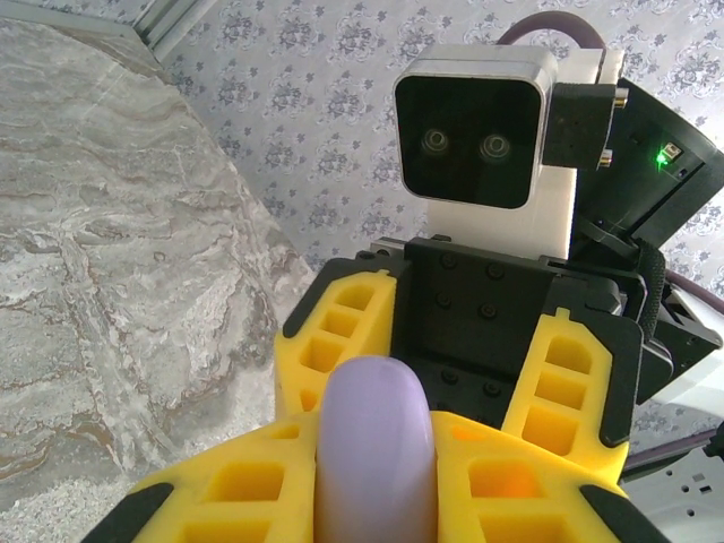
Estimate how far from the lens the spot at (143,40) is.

That's 0.642 m.

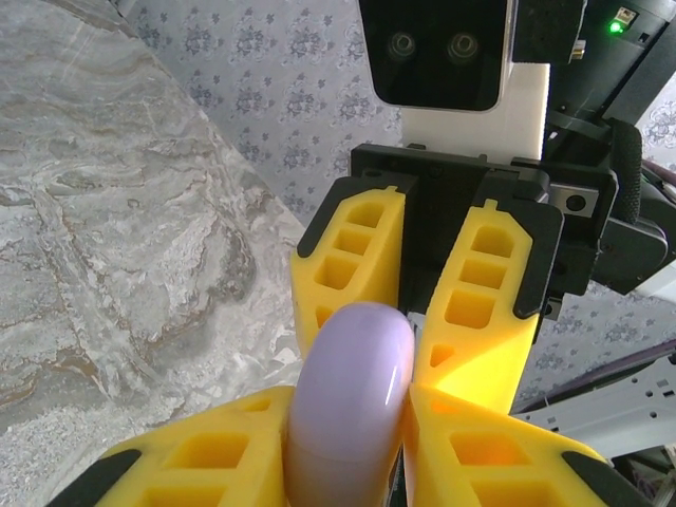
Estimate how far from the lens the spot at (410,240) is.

That's 0.163 m.

